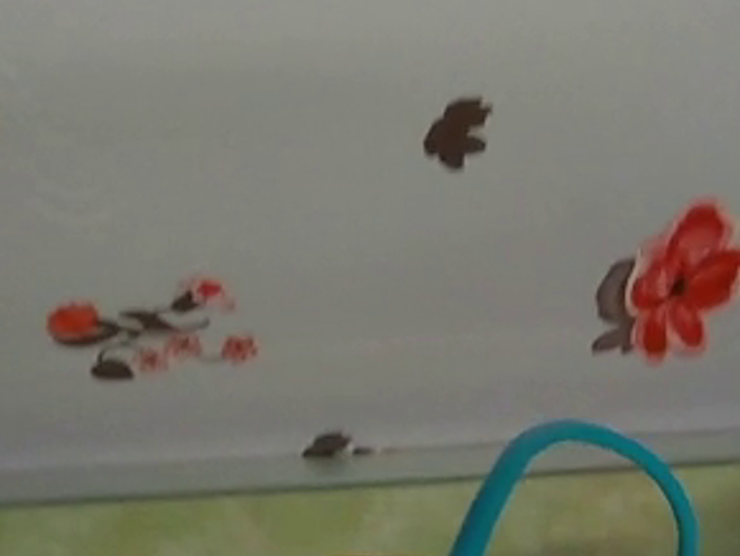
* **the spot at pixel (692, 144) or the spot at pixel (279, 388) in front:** the spot at pixel (692, 144)
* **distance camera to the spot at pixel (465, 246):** 548 mm
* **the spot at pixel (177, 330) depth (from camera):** 564 mm
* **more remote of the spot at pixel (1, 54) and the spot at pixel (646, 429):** the spot at pixel (646, 429)
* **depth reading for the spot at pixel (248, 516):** 585 mm
